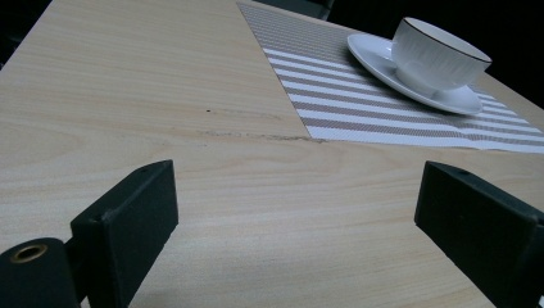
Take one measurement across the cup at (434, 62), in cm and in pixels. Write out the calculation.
Physical size ~ 10.2 cm
Opposite edges: (393, 42), (472, 81)
Size in pixels = sqrt((472 - 393)**2 + (81 - 42)**2) = 88 px
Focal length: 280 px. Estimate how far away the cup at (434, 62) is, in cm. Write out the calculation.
Depth = focal length * physical size / size in pixels = 280 * 10.2 / 88 = 32.5 cm
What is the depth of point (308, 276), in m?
0.131
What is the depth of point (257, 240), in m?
0.136
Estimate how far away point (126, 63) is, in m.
0.208
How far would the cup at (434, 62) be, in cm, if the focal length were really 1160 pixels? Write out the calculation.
Depth = focal length * physical size / size in pixels = 1160 * 10.2 / 88 = 134.5 cm
